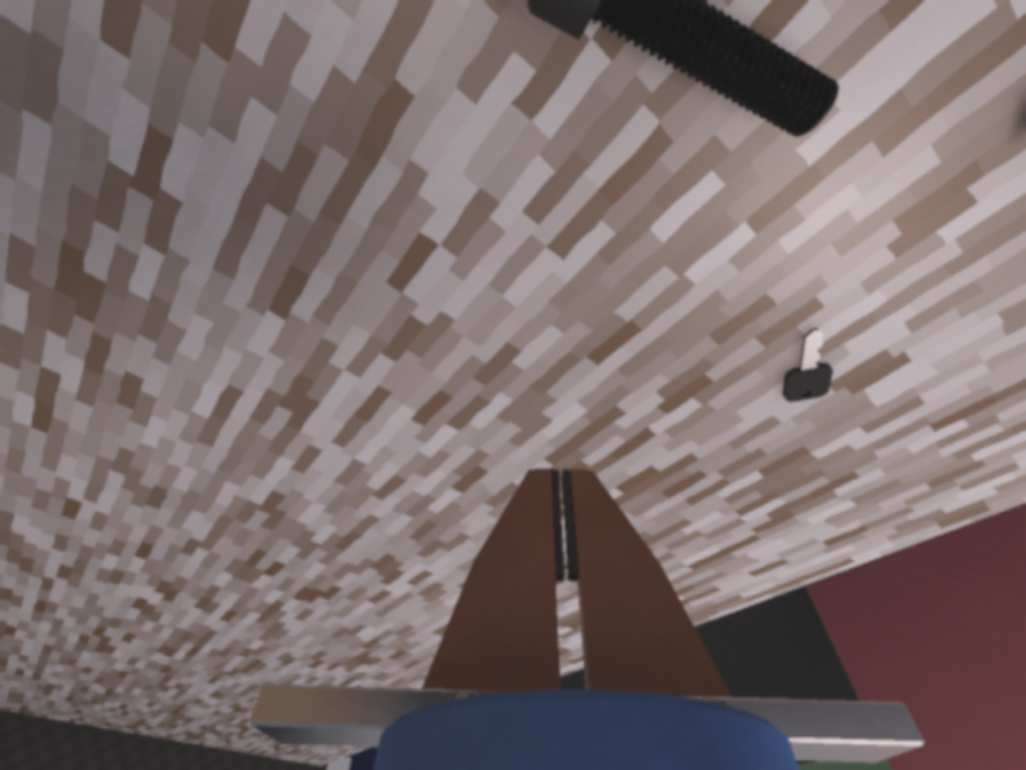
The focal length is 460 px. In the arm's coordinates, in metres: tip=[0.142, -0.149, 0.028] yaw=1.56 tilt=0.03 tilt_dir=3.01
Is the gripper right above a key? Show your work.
Key: pixel (808, 372)
Spot straight below the gripper: (548, 303)
Error right in the image ≈ 0.120 m
Error up in the image ≈ -0.034 m
Image right, in the arm's axes = (cos(yaw), sin(yaw)) = (cos(1.56), sin(1.56)) = (0.011, 1.000)
Image up, in the arm's axes = (-sin(yaw), cos(yaw)) = (-1.000, 0.011)
Move = error right · image right + error up · image up = 0.120 · (0.011, 1.000) + (-0.034) · (-1.000, 0.011) = (0.035, 0.120) m
New position = tip + move = (0.142, -0.149) + (0.035, 0.120) = (0.177, -0.029) m
Length of the move = √(0.035² + 0.120²) = 0.125 m
Lined up (within 0.02 m)? 0.125 ≥ 0.02, so no
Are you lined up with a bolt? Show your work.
Bolt: pixel (709, 53)
Spot straight below the gripper: (548, 303)
Error right in the image ≈ 0.038 m
Error up in the image ≈ 0.086 m
Image right, in the arm's axes = (cos(yaw), sin(yaw)) = (cos(1.56), sin(1.56)) = (0.011, 1.000)
Image up, in the arm's axes = (-sin(yaw), cos(yaw)) = (-1.000, 0.011)
Move = error right · image right + error up · image up = 0.038 · (0.011, 1.000) + 0.086 · (-1.000, 0.011) = (-0.086, 0.039) m
New position = tip + move = (0.142, -0.149) + (-0.086, 0.039) = (0.056, -0.110) m
Length of the move = √((-0.086)² + 0.039²) = 0.094 m
Lined up (within 0.02 m)? 0.094 ≥ 0.02, so no
